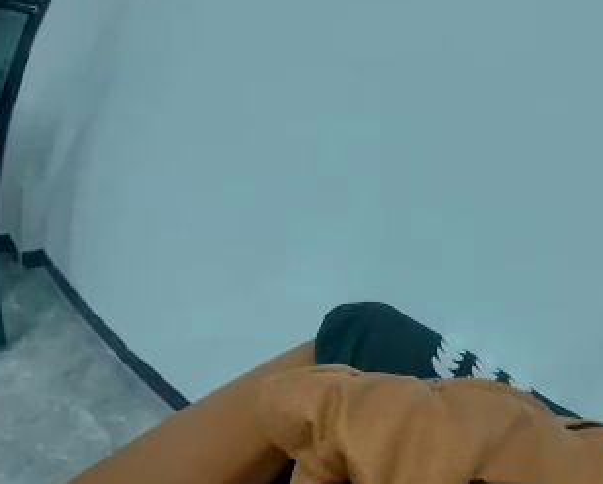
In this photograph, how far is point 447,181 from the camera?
1.545 feet

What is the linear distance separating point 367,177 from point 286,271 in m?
0.244

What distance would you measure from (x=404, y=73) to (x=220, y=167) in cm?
43.1

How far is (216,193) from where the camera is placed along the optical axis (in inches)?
29.00

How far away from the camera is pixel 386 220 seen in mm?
524

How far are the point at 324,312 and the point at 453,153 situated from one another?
0.376 m

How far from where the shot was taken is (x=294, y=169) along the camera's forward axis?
0.626m

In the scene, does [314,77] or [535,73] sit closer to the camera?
[535,73]

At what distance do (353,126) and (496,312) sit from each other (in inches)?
16.70

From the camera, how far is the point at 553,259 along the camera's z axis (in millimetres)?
370

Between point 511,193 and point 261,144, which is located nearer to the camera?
point 511,193

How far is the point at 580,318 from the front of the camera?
334 mm

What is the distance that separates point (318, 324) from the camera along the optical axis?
588 mm

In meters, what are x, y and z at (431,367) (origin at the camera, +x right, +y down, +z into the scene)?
(0.194, 0.190, 0.397)

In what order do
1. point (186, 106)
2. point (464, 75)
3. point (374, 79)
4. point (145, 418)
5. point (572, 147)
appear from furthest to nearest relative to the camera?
point (145, 418), point (186, 106), point (374, 79), point (464, 75), point (572, 147)

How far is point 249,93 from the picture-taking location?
0.692 metres

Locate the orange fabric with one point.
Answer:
(429, 437)

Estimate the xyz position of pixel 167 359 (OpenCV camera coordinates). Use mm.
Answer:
(-436, 335, 909)
